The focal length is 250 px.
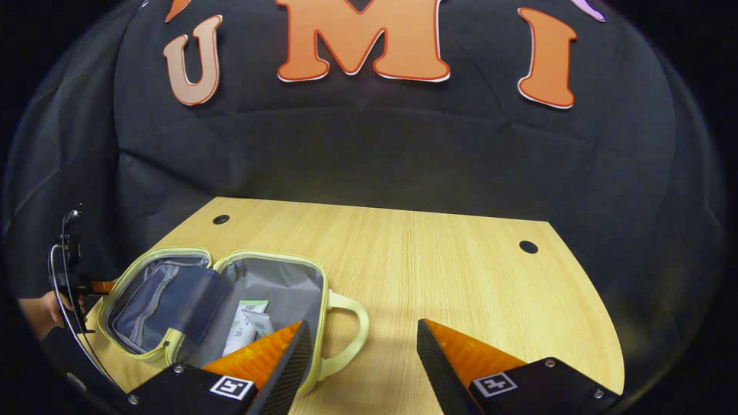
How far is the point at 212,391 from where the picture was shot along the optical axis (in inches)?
1.91

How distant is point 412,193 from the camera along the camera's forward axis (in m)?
0.631

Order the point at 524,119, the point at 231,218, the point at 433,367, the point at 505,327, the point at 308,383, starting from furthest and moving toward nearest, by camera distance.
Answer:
the point at 231,218
the point at 524,119
the point at 505,327
the point at 308,383
the point at 433,367

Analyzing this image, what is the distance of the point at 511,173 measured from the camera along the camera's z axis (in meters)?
0.535

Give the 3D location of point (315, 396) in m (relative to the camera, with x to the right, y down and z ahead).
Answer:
(-0.066, 0.271, 0.226)

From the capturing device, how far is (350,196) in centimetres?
66.9

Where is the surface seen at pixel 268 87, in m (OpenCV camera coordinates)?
(-0.218, -0.319, 0.478)

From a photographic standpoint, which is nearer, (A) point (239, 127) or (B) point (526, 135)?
(B) point (526, 135)

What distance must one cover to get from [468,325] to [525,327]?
0.116 metres

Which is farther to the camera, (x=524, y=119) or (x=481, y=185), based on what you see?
(x=481, y=185)

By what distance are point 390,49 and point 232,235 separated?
1.952 feet

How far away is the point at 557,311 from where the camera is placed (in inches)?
13.71

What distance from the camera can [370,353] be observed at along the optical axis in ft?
0.984

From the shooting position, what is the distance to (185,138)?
0.568 meters

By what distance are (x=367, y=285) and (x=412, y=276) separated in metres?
0.091

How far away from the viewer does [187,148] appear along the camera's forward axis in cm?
58.5

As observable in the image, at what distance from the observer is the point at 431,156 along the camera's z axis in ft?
1.805

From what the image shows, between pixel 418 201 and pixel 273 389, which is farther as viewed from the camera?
pixel 418 201

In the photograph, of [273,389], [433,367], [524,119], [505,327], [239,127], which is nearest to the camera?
[273,389]

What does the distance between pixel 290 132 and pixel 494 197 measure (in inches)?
21.01

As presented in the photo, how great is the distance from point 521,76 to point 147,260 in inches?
33.71

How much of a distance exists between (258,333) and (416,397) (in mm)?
240

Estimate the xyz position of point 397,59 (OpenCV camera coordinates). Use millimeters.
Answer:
(60, -333, 409)
